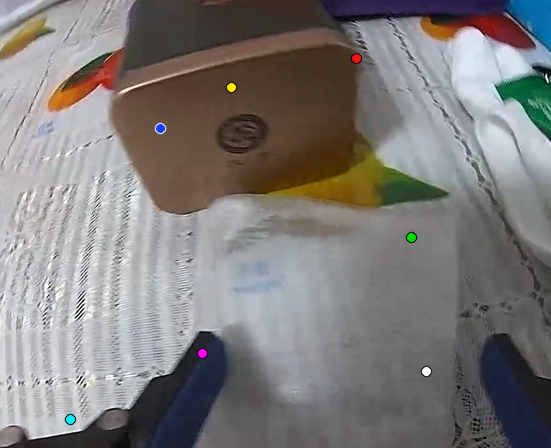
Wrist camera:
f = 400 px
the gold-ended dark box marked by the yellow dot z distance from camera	117 millimeters
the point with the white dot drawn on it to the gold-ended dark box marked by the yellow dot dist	106 millimeters
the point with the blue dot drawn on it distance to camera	122 millimeters
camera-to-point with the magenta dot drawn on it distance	98 millimeters
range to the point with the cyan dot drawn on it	116 millimeters
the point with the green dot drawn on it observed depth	139 millimeters
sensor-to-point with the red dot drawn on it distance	118 millimeters
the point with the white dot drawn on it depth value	112 millimeters
